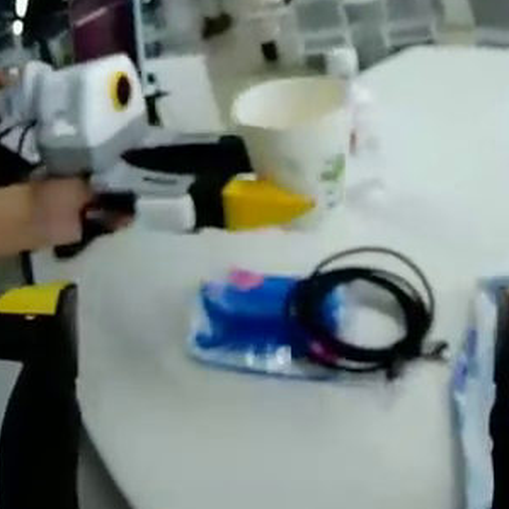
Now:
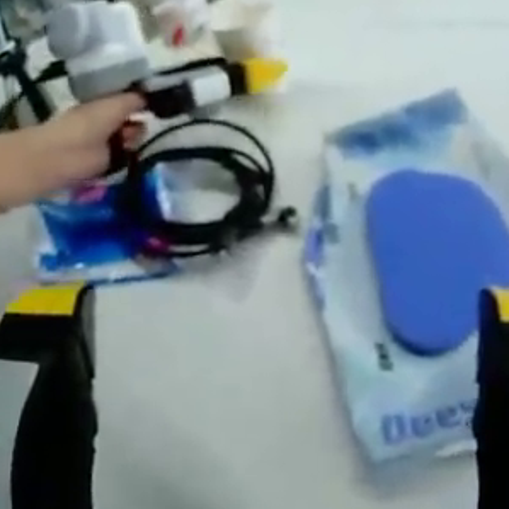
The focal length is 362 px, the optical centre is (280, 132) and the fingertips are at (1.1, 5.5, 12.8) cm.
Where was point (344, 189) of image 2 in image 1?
[489, 333]
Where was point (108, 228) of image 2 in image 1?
[270, 325]
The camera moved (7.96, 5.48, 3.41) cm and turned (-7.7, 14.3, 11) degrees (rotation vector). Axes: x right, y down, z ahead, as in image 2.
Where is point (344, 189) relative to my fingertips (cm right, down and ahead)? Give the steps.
Same point in image 1: (489, 333)
Lens distortion: too large to triangulate
Depth ≈ 21.9 cm
Right of the camera ≈ 3.9 cm
Down from the camera ≈ 3.6 cm
From the fingertips = (right, down, depth) - fingertips = (3.9, 3.6, 21.9) - (1.1, 5.5, 12.8) = (2.8, -1.9, 9.1) cm
If I closed now, would that point be between the fingertips? no
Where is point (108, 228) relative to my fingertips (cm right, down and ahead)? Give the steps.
Same point in image 1: (270, 325)
Lens distortion: too large to triangulate
Depth ≈ 23.9 cm
Right of the camera ≈ -12.8 cm
Down from the camera ≈ 7.2 cm
From the fingertips = (right, down, depth) - fingertips = (-12.8, 7.2, 23.9) - (1.1, 5.5, 12.8) = (-13.9, 1.7, 11.1) cm
If I closed now, would that point be between the fingertips? no
